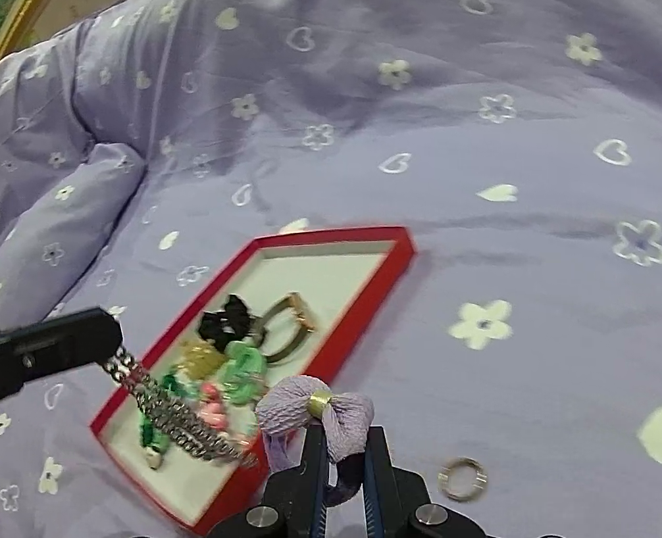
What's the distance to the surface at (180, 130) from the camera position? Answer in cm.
68.6 cm

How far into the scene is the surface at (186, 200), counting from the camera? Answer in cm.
66.0 cm

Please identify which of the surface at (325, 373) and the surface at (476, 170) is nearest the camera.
the surface at (325, 373)

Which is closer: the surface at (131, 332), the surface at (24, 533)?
the surface at (24, 533)

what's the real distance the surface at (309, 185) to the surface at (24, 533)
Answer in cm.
53.2 cm

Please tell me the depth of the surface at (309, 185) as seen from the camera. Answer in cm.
51.9 cm

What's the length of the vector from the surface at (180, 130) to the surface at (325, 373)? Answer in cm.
60.1 cm

